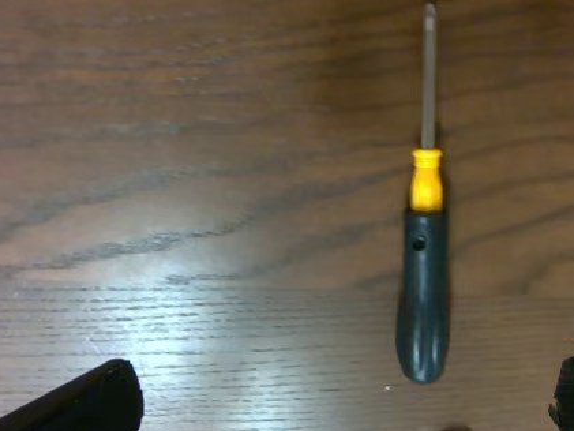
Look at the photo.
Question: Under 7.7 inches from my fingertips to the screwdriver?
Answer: yes

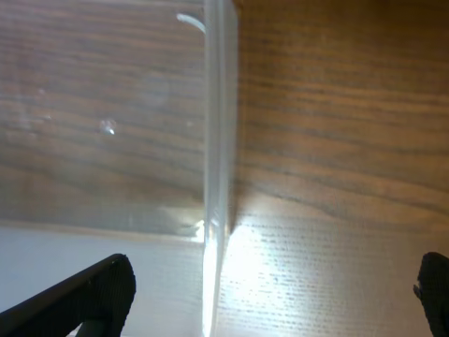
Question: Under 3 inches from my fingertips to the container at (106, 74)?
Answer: no

